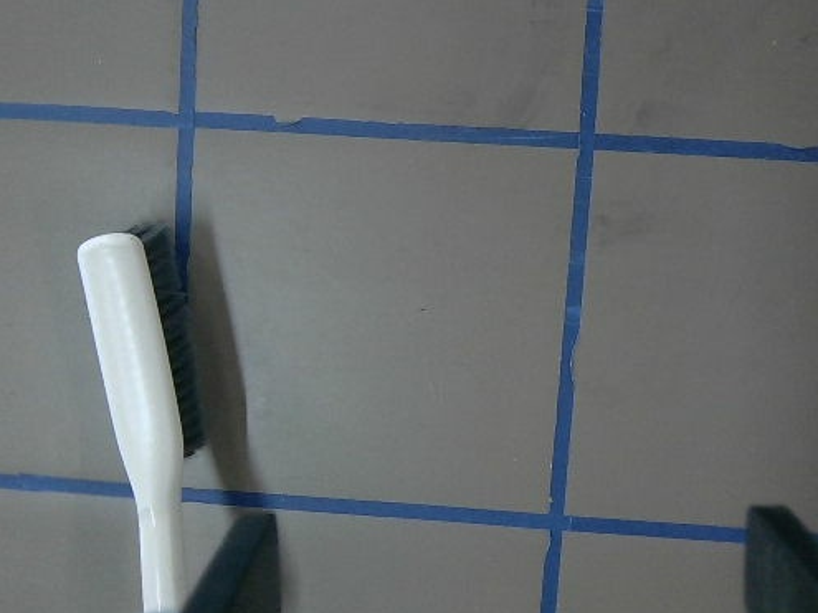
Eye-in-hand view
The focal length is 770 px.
required lateral move for the brush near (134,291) - Left
the brush camera depth - 42.5 cm
